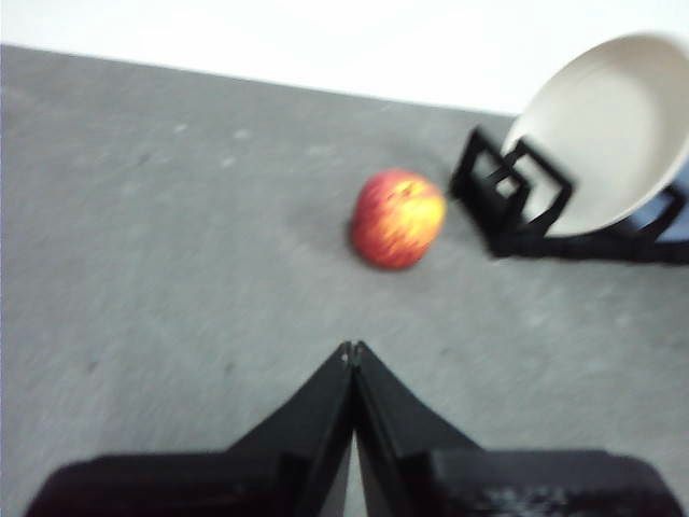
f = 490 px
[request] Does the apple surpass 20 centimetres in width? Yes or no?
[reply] No
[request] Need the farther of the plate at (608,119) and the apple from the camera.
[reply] Looks like the plate.
